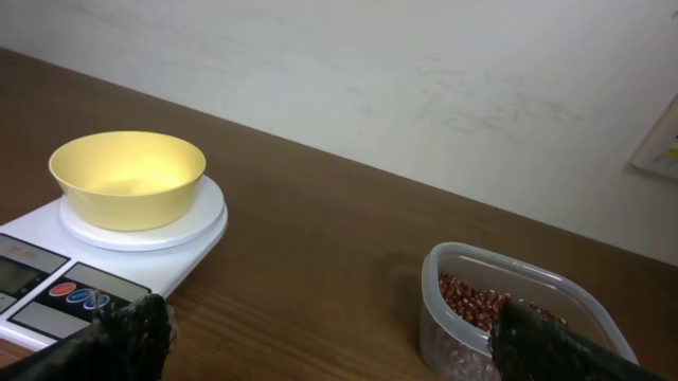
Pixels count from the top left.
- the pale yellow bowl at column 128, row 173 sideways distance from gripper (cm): left by 21.5
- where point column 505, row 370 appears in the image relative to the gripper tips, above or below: below
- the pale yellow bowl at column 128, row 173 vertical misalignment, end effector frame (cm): down by 5.9
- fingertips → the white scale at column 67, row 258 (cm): 27.9
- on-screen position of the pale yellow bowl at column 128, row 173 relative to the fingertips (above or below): above
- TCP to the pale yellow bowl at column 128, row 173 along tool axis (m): 0.253
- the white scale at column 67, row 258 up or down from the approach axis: down
